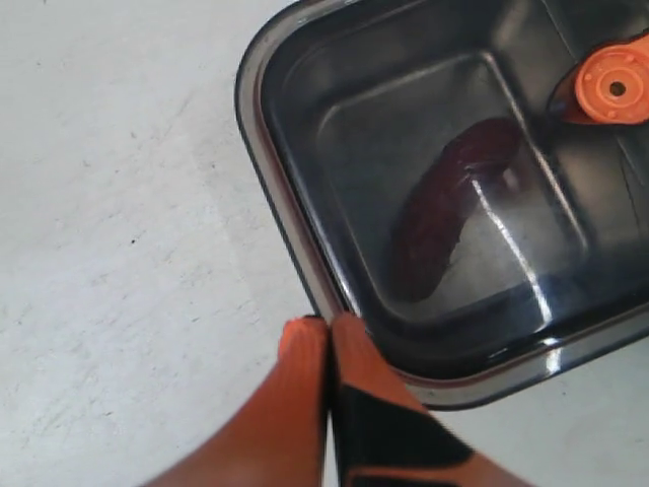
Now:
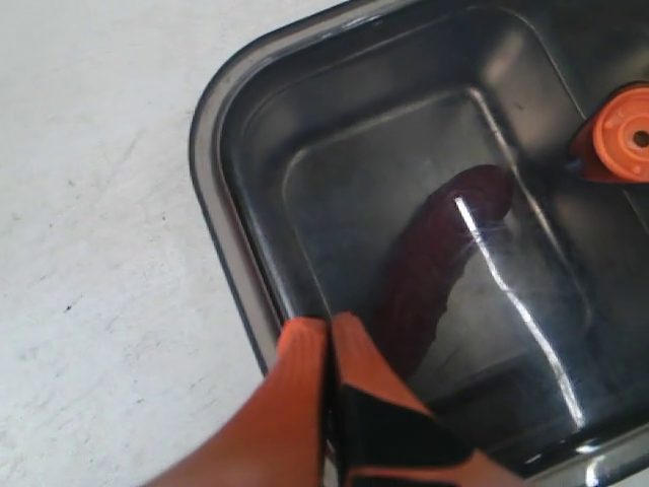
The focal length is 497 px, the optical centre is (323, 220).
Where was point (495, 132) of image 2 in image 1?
[504, 89]
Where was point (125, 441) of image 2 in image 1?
[183, 353]
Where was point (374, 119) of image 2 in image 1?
[397, 79]
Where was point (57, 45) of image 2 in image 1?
[118, 15]
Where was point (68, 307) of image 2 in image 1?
[132, 241]
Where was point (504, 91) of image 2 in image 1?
[513, 53]
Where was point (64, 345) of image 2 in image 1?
[130, 272]
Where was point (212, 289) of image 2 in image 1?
[255, 227]
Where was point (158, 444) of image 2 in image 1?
[211, 356]
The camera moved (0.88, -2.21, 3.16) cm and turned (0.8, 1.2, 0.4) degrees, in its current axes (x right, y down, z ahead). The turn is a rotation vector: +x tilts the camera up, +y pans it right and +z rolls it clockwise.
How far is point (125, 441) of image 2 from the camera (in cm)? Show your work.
Same point in image 1: (183, 353)
Lens distortion: small
With the camera's turn undone = (183, 353) rotated by (-0.8, -1.2, -0.4) degrees = (172, 362)
Disparity in y = 362 - 441 = -79 px
Pixels from centre = 362 - 220 = 142 px
Depth = (focal length · move down - pixels from centre · move ahead) / disparity = (497 · (-2.21) - 142 · 3.16) / (-79) = (-1098.37 - 448.72) / (-79) = -1547.09 / (-79) = 19.6 cm
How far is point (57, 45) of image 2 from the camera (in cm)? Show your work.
Same point in image 1: (118, 15)
Lens distortion: small
With the camera's turn undone = (118, 15) rotated by (-0.8, -1.2, -0.4) degrees = (105, 23)
Disparity in x = 105 - 57 = 48 px
Pixels from centre = 105 - 323 = -218 px
Depth = (focal length · move right - pixels from centre · move ahead) / disparity = (497 · 0.88 - (-218) · 3.16) / 48 = (437.36 - (-688.88)) / 48 = 1126.24 / 48 = 23.5 cm
